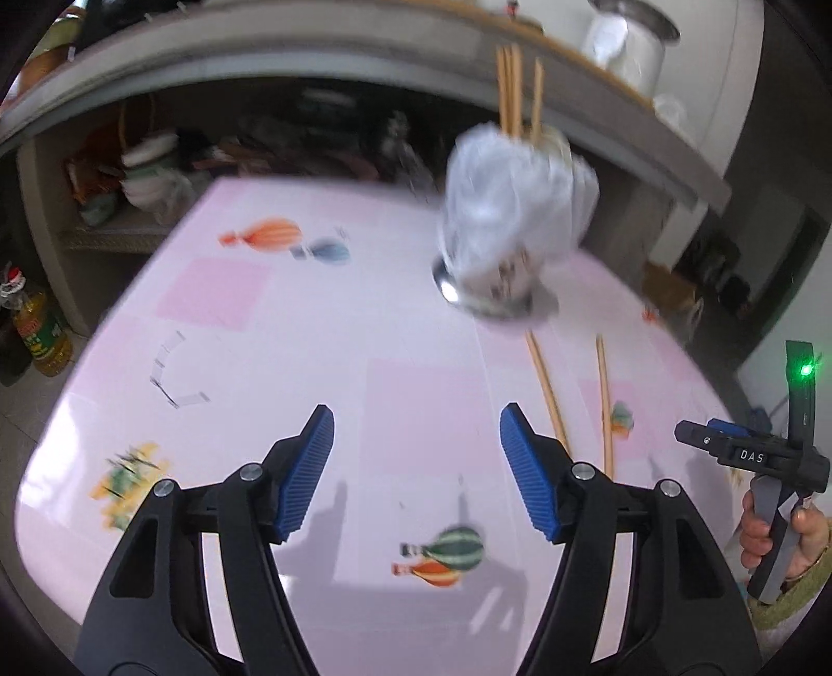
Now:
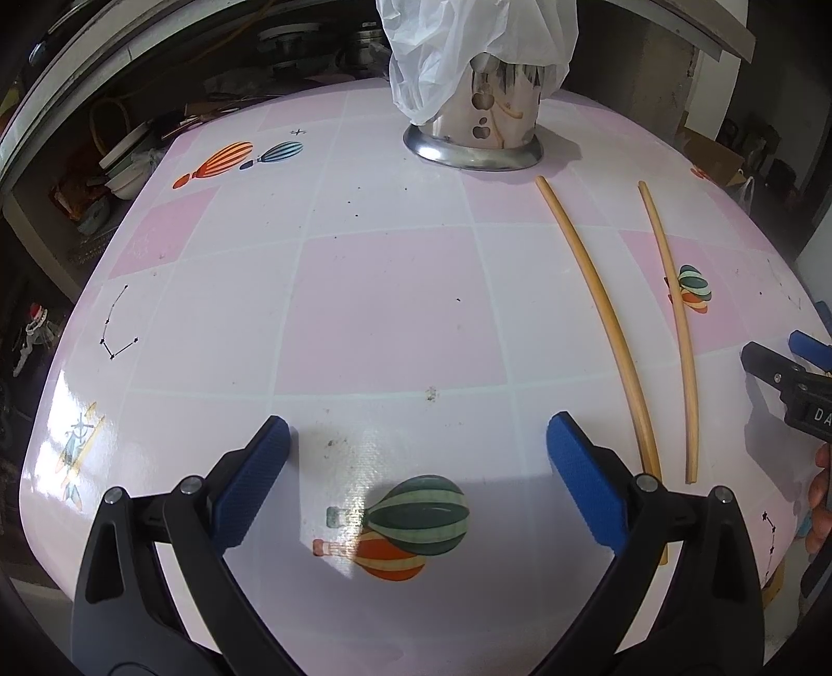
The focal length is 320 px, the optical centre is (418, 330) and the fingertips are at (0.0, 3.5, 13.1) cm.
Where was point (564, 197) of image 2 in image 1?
[543, 350]
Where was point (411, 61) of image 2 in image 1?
[468, 229]
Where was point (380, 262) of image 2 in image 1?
[424, 388]
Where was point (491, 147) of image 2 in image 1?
[498, 299]
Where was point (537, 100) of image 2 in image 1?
[542, 263]
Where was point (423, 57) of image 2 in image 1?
[477, 230]
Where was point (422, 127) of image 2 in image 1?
[454, 275]
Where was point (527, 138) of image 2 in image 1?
[524, 293]
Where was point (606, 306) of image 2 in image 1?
[562, 437]
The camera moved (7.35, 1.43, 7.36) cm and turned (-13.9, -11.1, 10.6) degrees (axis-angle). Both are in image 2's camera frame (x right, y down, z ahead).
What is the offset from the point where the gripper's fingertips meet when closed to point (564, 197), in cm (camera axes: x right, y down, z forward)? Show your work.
Same point in image 1: (543, 350)
Lens distortion: too large to triangulate
Depth ≈ 19.3 cm
Right of the camera ≈ 10.2 cm
Down from the camera ≈ -9.3 cm
Offset = (right, down, depth) - fingertips = (10.2, -9.3, 19.3) - (0.0, 3.5, 13.1) = (10.2, -12.8, 6.2) cm
Between the fingers? no
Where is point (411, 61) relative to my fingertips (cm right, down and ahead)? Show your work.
Same point in image 1: (468, 229)
Lens distortion: large, but it has little effect on this depth
With the camera's turn undone = (468, 229) rotated by (13.9, 11.1, -10.6) degrees = (513, 111)
Parallax in x = 513 - 411 = 102 px
Pixels from centre = 513 - 418 = 95 px
Depth = (focal length * move right - pixels from centre * move ahead) / parallax = (320 * 7.35 - 95 * 7.36) / 102 = (2352 - 699.2) / 102 = 1652.8 / 102 = 16.2 cm
Right of the camera ≈ -0.5 cm
Down from the camera ≈ -18.5 cm
Offset = (right, down, depth) - fingertips = (-0.5, -18.5, 16.2) - (0.0, 3.5, 13.1) = (-0.5, -22.0, 3.1) cm
Between the fingers? no
